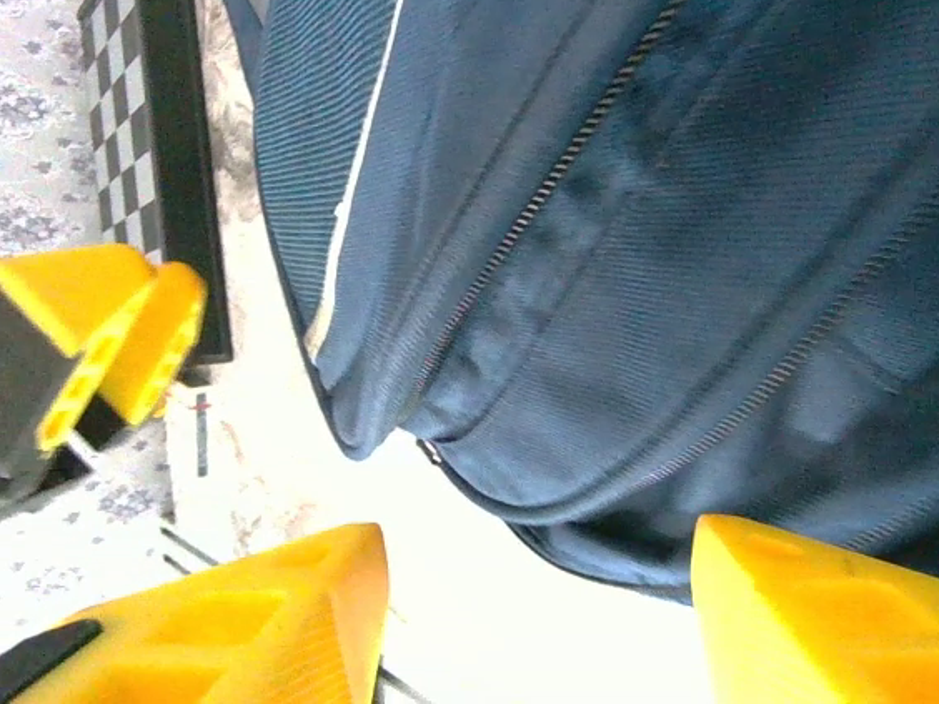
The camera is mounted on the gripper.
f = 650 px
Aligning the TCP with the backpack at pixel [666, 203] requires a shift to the right.
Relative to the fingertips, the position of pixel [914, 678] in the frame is lower.
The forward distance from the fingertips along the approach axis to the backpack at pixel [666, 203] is 3.8 cm.
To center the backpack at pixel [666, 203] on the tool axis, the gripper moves 2.1 cm to the right and 4.0 cm up.
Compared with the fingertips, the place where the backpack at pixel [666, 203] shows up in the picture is higher.
